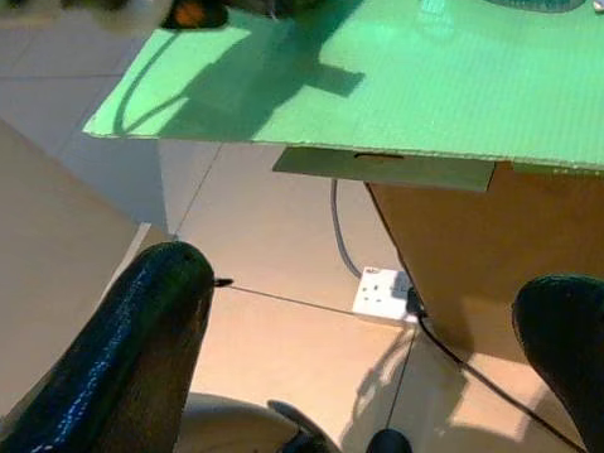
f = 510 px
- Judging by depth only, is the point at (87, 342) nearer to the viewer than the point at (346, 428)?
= Yes
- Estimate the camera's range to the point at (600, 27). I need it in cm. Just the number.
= 19.0
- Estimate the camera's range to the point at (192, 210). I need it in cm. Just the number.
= 103.1
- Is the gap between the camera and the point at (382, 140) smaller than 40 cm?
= Yes
